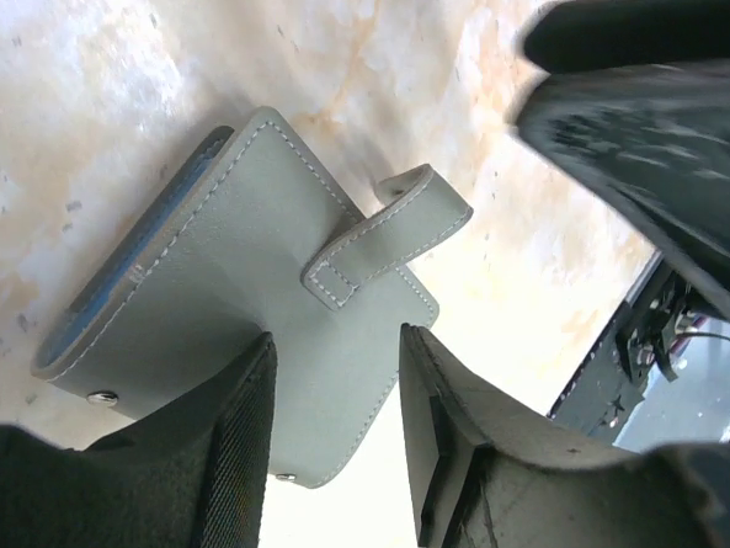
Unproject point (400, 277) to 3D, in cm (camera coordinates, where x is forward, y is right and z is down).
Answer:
(17.7, 1.2, 0.1)

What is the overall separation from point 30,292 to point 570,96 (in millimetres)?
119

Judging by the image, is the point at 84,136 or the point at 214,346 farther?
the point at 214,346

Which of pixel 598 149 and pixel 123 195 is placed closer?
pixel 598 149

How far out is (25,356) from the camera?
118mm

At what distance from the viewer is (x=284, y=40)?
14.1 cm

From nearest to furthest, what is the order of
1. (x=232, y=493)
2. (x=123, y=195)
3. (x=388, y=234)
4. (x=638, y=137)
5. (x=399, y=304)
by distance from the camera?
(x=232, y=493) → (x=638, y=137) → (x=123, y=195) → (x=388, y=234) → (x=399, y=304)

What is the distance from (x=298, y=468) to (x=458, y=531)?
0.338ft

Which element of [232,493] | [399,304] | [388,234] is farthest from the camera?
[399,304]

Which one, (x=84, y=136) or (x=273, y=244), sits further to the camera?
(x=273, y=244)

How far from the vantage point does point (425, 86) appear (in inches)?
7.16

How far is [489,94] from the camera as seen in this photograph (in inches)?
8.16

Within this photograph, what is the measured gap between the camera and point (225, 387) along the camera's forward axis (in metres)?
0.10

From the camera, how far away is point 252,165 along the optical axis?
0.416ft

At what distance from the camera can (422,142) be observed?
0.19m

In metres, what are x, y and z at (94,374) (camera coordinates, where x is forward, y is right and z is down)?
(0.116, -0.061, 0.023)

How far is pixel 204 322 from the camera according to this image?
131mm

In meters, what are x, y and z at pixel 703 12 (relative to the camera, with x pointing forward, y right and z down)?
(0.106, 0.067, -0.052)

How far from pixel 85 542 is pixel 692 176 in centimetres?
11.2

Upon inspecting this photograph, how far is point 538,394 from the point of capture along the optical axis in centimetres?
31.8

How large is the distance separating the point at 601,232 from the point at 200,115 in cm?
25.7

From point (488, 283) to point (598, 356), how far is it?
6.35 inches

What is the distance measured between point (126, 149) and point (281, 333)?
0.06 m
